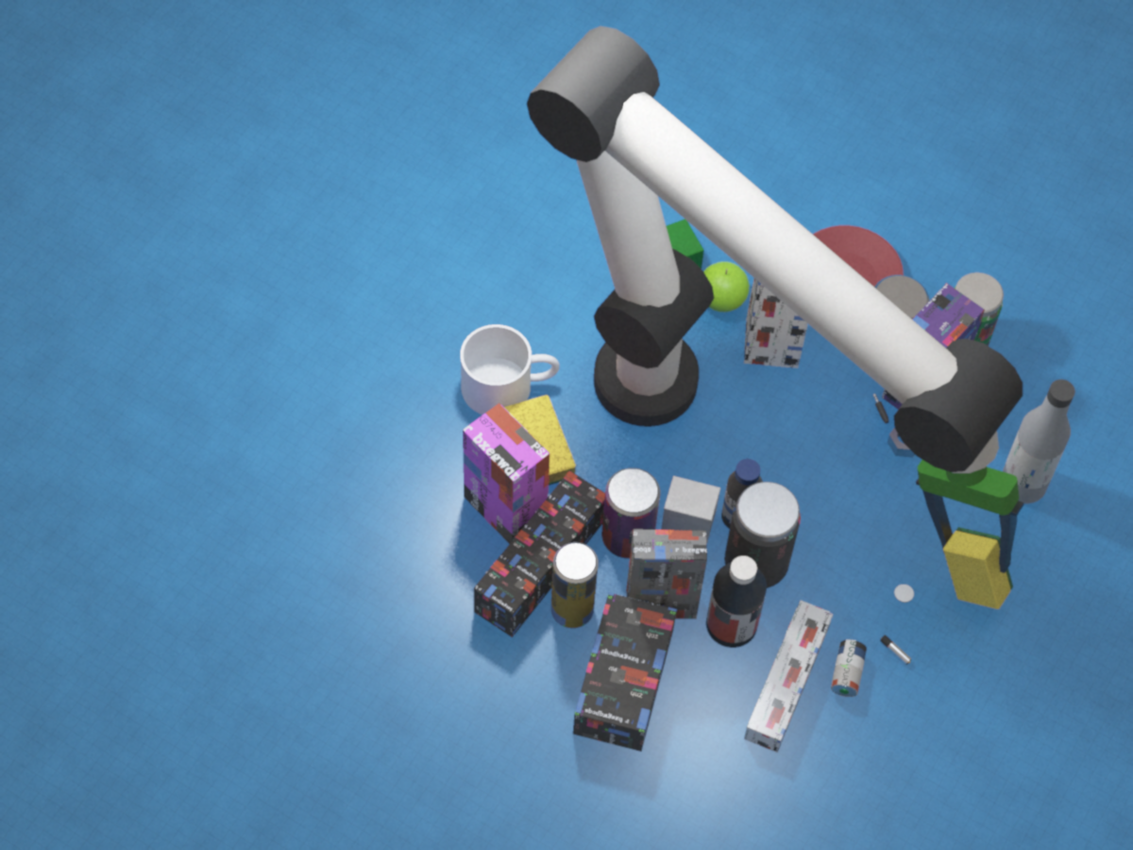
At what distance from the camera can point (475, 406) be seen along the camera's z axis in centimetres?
296.6

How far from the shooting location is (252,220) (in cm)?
311.3

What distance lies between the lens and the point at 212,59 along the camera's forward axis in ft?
10.653

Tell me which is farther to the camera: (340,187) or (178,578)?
(340,187)

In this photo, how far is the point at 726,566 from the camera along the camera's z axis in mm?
2746

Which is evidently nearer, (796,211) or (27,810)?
(27,810)

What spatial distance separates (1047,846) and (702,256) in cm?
88.3

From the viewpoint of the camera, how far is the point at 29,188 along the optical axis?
312.9cm

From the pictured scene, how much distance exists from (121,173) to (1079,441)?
132.5cm

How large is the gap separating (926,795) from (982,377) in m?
0.514

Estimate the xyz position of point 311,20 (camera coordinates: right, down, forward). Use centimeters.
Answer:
(-36.2, -57.4, 328.7)

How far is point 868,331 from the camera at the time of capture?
8.450ft

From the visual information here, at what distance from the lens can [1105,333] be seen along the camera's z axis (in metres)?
3.063

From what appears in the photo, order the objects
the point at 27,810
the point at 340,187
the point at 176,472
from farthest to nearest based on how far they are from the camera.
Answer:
1. the point at 340,187
2. the point at 176,472
3. the point at 27,810

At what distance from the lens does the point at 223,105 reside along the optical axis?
10.525ft

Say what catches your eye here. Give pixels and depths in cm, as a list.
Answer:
- box (624, 671): 273.4 cm

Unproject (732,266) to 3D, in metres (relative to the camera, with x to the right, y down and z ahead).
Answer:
(0.216, -0.207, 3.028)

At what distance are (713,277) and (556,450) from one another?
320 millimetres
